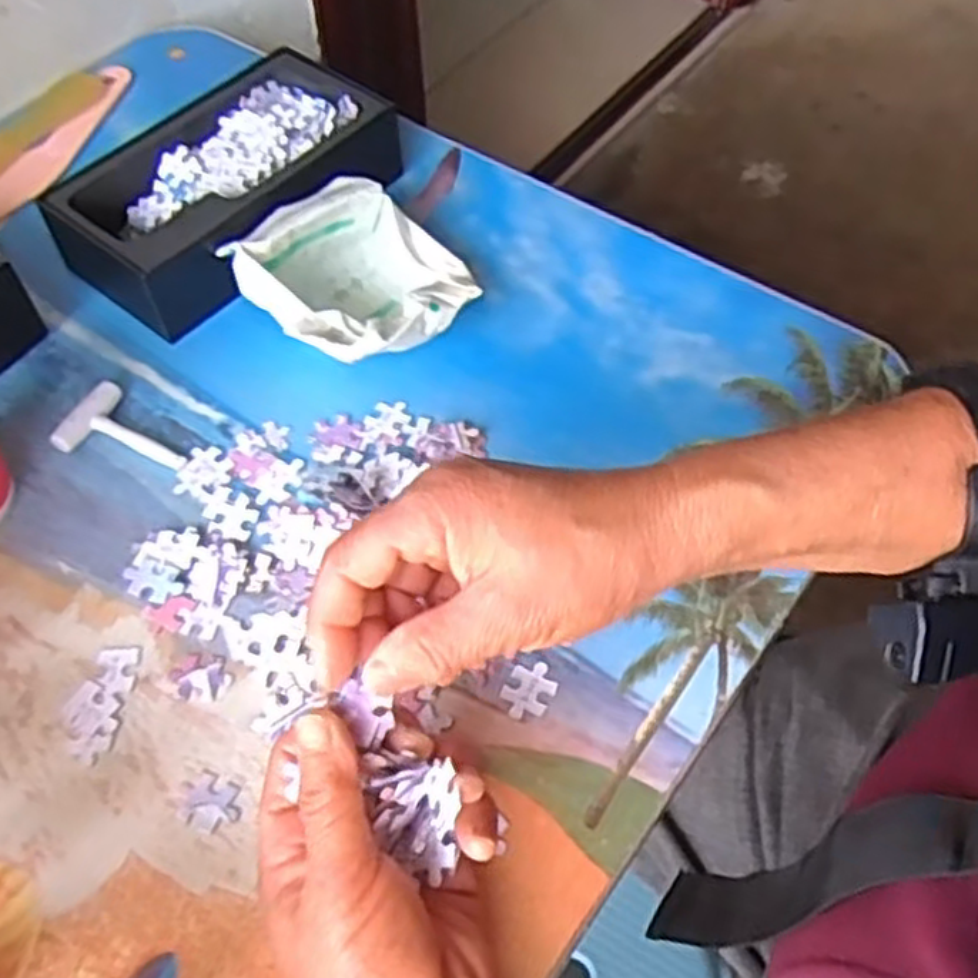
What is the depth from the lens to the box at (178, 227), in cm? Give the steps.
Edge pixels: (88, 284), (364, 89)
True span across the view ≈ 19.5 cm
Span in pixels = √((364 - 88)² + (284 - 89)²) = 338 px
Focal length ≈ 980 px
Distance = focal length · true span / span in pixels = 980 · 19.5 / 338 = 56.5 cm
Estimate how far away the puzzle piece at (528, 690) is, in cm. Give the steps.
Edge pixels: (500, 690), (557, 689)
True span across the view ≈ 2.4 cm
Span in pixels = √((557 - 500)² + (690 - 689)²) = 57 px
Distance = focal length · true span / span in pixels = 980 · 2.4 / 57 = 41.3 cm
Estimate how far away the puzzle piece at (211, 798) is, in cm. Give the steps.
Edge pixels: (211, 771), (211, 835)
True span across the view ≈ 2.6 cm
Span in pixels = 835 - 771 = 64 px
Distance = focal length · true span / span in pixels = 980 · 2.6 / 64 = 39.8 cm
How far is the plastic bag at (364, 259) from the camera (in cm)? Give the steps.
Edge pixels: (276, 211), (421, 345)
True span across the view ≈ 10.4 cm
Span in pixels = √((421 - 276)² + (345 - 211)²) = 197 px
Distance = focal length · true span / span in pixels = 980 · 10.4 / 197 = 51.7 cm
